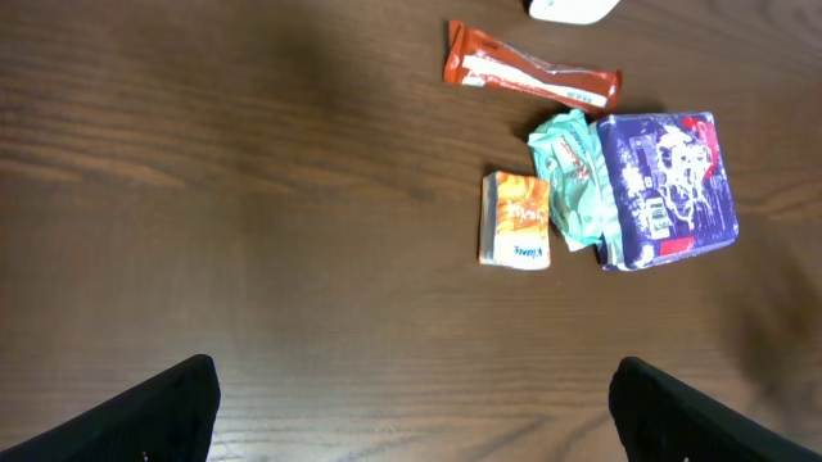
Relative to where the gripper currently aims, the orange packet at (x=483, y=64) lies 5.7 centimetres right and 4.4 centimetres up.
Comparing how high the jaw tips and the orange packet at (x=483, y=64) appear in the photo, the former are lower.
